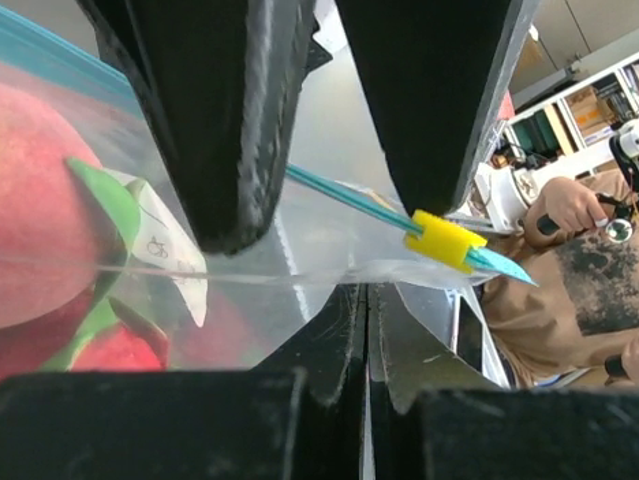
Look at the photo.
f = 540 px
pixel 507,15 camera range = 9.1 centimetres
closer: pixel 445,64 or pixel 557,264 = pixel 445,64
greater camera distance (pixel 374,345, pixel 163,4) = pixel 374,345
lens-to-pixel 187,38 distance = 6.8 centimetres
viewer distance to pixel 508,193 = 108.2 centimetres
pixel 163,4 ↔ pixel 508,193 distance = 109.8 centimetres
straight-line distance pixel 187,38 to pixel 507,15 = 5.7 centimetres
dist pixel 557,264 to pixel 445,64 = 99.0 centimetres
